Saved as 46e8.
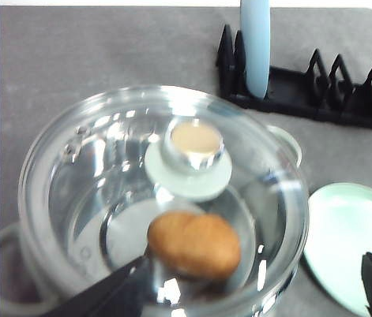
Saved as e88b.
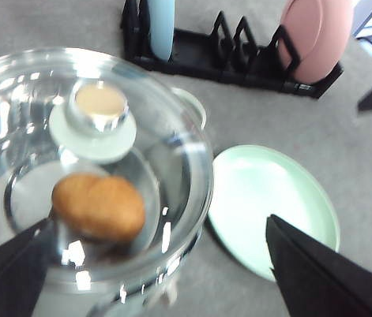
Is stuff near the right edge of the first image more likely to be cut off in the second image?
No
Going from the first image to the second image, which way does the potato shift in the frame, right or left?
Left
